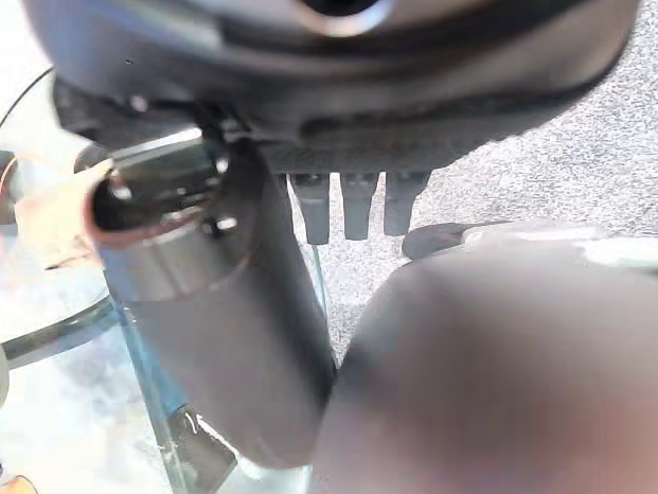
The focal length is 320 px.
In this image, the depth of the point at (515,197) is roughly 551 millimeters.
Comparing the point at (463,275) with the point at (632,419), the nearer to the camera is the point at (632,419).
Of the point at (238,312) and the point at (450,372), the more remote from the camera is the point at (450,372).
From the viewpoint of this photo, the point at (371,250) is 626 millimeters away.
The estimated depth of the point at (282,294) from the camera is 68 millimeters.
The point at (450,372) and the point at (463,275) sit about 38 millimeters from each other.
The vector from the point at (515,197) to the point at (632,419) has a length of 553 millimeters.
